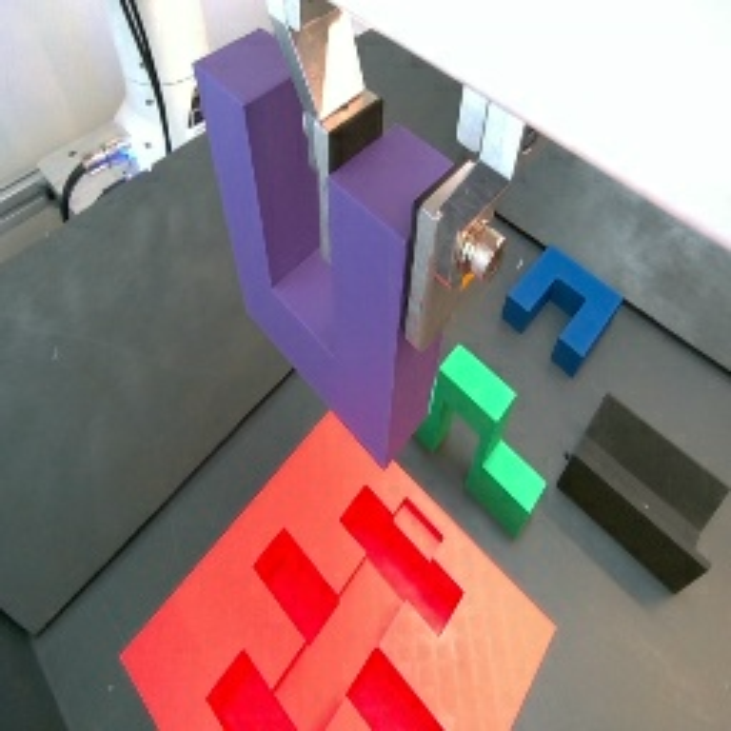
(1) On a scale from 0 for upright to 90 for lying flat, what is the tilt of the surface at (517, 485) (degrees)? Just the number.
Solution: 89
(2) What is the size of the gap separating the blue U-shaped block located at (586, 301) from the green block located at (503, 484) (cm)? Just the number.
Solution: 13.9
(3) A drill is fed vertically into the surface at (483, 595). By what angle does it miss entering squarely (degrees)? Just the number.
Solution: 1
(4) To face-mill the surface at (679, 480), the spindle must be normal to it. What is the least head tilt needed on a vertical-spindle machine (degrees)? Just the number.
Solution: 51
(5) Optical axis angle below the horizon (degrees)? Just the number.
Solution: 51
